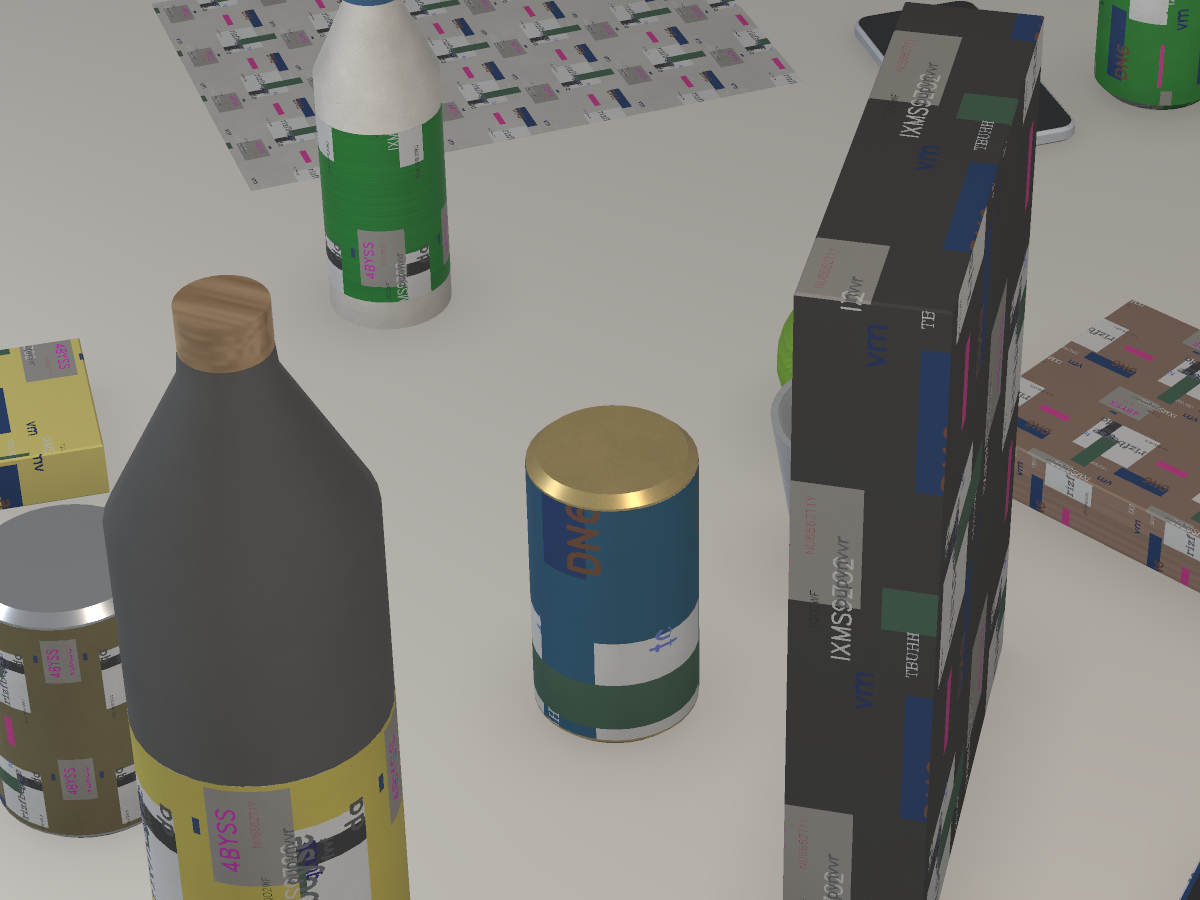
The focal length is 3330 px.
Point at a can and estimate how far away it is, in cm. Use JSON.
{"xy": [614, 572], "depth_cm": 125.8}
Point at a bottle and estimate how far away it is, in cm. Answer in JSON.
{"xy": [255, 628], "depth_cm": 102.6}
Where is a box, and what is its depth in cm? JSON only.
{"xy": [907, 455], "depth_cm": 106.9}
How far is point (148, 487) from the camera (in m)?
1.025
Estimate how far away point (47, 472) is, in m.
1.440
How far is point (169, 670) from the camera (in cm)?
104.3
